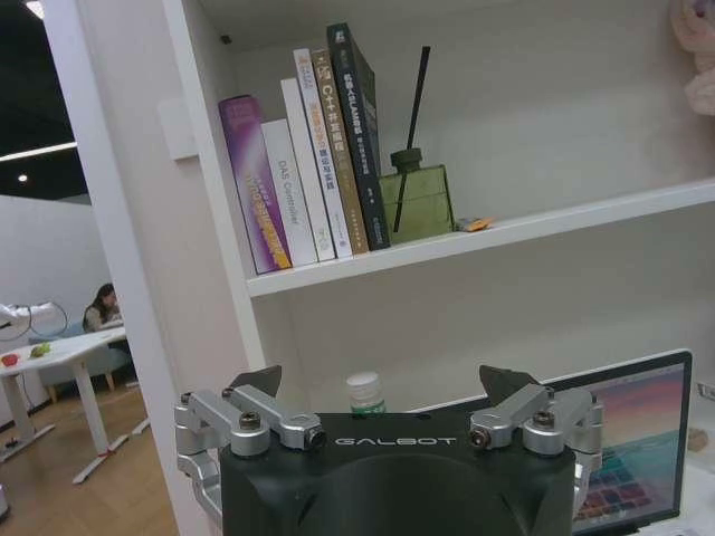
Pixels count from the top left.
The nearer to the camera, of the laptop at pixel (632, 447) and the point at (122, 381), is the laptop at pixel (632, 447).
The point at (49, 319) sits 103.7 inches from the camera.
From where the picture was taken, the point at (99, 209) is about 26.6 inches away.
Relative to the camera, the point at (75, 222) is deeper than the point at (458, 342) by 170.9 inches.
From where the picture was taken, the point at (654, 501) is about 17.4 inches away.
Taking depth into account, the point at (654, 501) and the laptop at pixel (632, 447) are 3.2 inches apart.
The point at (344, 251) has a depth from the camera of 20.1 inches.
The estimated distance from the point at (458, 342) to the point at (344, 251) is 12.1 inches.
